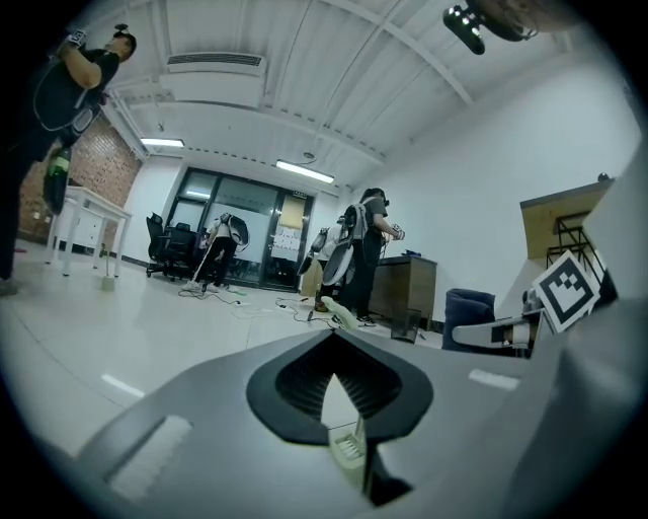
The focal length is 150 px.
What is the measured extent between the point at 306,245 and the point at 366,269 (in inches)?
97.60

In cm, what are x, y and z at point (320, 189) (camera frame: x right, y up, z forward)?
(-19.1, 173.9, 368.6)

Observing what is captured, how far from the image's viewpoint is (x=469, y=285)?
1.09 m

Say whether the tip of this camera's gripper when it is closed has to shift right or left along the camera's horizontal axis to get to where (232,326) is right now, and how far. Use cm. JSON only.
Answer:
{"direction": "left", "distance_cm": 65.2}

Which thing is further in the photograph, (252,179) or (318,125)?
(252,179)

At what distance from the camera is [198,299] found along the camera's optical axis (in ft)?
4.14

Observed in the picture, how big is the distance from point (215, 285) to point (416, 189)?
311.2 centimetres

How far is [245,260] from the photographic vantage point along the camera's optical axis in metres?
3.21

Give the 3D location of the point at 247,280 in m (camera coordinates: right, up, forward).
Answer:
(-1.811, -0.513, 3.195)

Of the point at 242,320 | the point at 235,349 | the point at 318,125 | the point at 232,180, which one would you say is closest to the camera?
the point at 235,349

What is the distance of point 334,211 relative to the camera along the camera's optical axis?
3.87 metres

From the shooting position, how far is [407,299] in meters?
1.25

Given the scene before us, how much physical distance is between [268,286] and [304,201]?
2.32 meters

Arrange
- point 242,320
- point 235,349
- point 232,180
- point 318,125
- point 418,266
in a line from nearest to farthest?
1. point 235,349
2. point 242,320
3. point 418,266
4. point 318,125
5. point 232,180

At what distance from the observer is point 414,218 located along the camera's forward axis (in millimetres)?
1830

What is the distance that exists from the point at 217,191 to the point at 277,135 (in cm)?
200.8

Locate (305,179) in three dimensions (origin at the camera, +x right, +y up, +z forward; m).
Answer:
(-0.565, 1.930, 3.542)

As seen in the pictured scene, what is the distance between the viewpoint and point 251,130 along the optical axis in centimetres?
220.1

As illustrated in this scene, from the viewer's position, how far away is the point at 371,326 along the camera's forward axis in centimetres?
142.3

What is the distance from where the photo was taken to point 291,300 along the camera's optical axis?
2393 mm

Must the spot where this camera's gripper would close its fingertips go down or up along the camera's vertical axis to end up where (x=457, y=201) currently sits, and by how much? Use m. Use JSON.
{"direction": "up", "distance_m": 0.656}

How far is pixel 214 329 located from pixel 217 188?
373.6 cm

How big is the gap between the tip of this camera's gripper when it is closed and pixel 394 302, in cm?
146.3

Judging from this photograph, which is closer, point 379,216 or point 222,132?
point 379,216

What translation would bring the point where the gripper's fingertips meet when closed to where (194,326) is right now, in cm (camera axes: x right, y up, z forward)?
(-81.5, -36.8, 59.8)

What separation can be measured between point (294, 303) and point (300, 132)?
115.85 inches
